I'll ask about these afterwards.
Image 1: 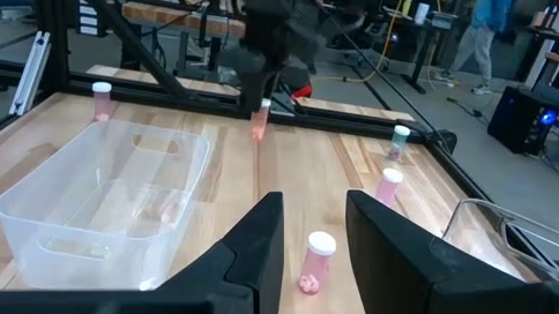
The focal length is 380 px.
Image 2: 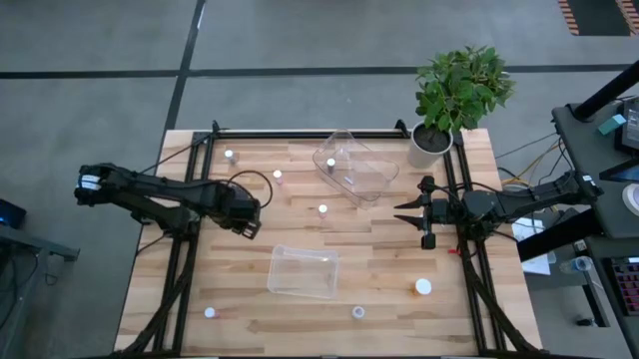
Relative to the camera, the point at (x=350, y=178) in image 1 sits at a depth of 58.3 cm.
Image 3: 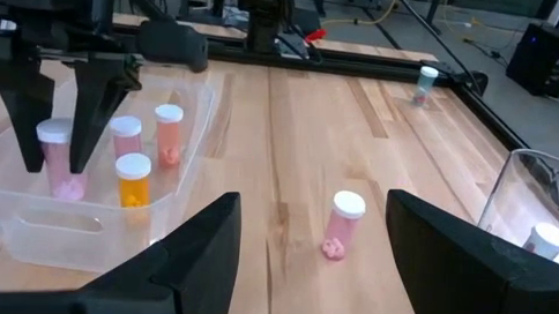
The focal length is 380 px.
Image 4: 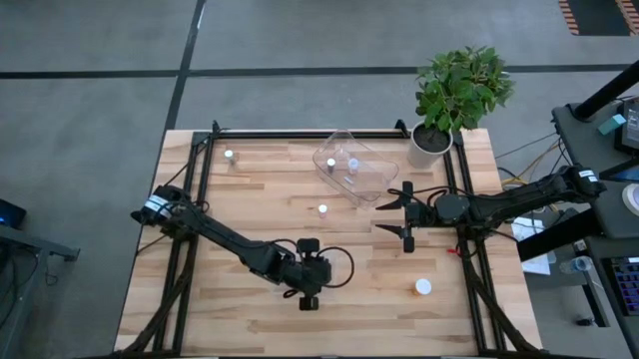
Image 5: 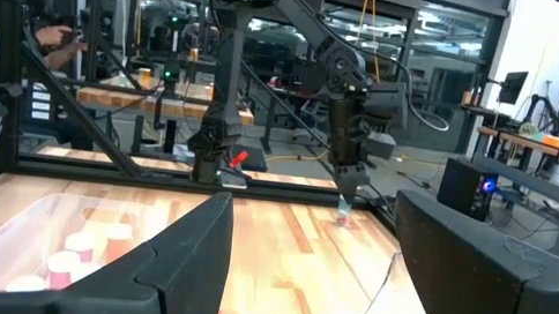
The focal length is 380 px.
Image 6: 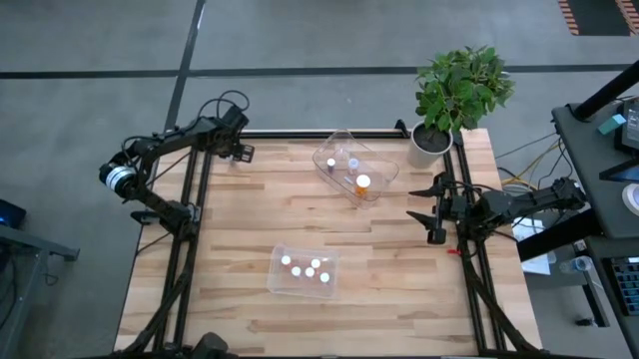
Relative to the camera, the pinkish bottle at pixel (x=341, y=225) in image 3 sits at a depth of 30.5 cm.
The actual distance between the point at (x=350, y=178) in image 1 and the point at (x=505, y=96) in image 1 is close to 355.6 cm.
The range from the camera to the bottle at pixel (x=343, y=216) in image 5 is 71.0 cm.
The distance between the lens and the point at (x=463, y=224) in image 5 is 8.1 cm.
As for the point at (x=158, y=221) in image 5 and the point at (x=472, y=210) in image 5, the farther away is the point at (x=472, y=210) in image 5.
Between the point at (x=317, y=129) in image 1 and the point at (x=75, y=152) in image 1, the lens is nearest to the point at (x=75, y=152) in image 1.
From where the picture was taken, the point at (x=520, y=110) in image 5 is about 382.8 cm away.
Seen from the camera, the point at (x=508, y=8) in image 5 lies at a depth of 485.4 cm.
